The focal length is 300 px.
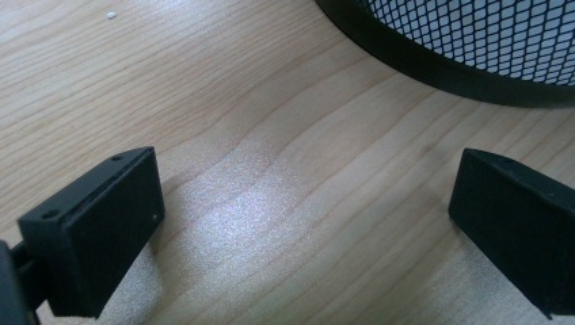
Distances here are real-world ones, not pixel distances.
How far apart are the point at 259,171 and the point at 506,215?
83mm

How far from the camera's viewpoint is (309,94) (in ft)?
0.452

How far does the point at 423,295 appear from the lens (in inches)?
4.16

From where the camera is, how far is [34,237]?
0.054 m

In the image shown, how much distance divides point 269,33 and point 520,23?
10.9cm

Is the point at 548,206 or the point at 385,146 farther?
the point at 385,146

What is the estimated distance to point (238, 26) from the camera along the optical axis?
0.497 feet

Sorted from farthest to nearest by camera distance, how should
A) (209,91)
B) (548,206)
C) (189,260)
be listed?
1. (209,91)
2. (189,260)
3. (548,206)

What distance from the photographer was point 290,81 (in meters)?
0.140

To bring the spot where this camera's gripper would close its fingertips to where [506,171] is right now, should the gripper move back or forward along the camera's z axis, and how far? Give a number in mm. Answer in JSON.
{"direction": "back", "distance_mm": 35}

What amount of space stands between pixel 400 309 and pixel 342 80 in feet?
0.328

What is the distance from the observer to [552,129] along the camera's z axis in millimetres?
134

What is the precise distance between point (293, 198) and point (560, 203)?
7.9 centimetres

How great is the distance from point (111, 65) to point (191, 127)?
0.054m

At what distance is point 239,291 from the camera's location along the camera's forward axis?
0.344 ft

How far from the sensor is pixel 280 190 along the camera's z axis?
0.120m

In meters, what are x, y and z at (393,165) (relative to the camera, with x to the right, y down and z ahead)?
(0.045, 0.001, 0.125)

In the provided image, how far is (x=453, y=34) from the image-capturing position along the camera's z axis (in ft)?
0.416

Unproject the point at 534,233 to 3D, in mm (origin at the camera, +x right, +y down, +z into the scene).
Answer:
(58, 17, 68)

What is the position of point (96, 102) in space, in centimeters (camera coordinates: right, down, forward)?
(-8.6, -2.7, 13.2)

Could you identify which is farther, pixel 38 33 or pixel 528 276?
pixel 38 33

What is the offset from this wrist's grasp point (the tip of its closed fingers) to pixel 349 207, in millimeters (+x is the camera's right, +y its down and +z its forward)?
(15, 16, 6)

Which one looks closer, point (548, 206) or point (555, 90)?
point (548, 206)

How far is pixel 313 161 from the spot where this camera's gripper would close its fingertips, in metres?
0.014

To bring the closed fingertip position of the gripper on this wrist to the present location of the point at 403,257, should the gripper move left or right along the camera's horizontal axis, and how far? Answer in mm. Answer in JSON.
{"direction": "right", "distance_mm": 34}

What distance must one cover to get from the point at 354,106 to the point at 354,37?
3.8cm

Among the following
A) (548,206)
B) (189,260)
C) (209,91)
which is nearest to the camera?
(548,206)
